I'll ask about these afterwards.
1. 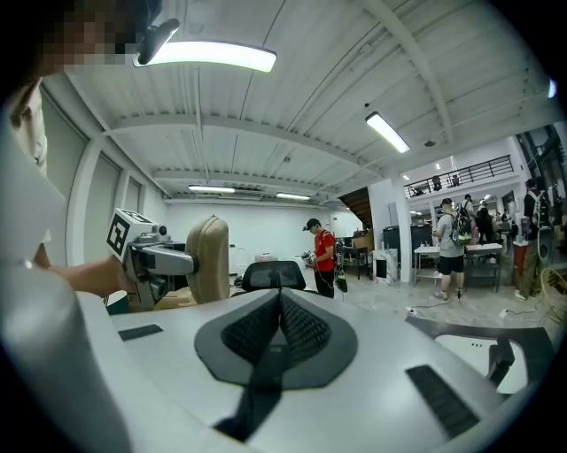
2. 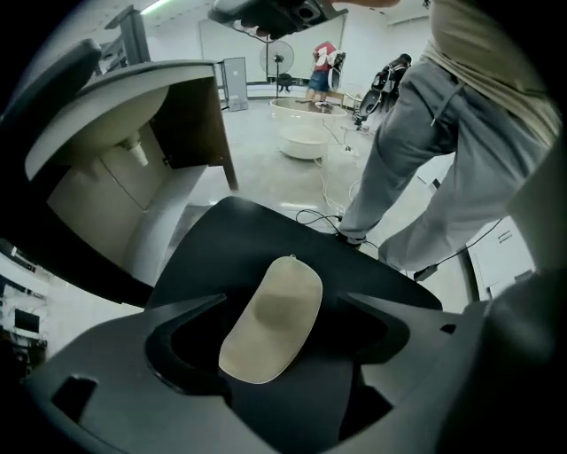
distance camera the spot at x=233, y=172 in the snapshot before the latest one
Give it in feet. 10.3
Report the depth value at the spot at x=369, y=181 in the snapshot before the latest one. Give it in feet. 11.1
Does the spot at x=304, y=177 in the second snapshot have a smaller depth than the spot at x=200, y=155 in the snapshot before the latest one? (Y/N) Y
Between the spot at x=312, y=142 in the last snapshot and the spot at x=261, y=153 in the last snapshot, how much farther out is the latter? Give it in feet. 0.8
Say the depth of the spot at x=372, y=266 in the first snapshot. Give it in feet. 10.6
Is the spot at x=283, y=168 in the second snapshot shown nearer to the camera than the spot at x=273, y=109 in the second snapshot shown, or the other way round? spot at x=273, y=109 in the second snapshot shown
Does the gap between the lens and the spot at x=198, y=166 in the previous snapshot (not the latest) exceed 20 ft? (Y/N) N
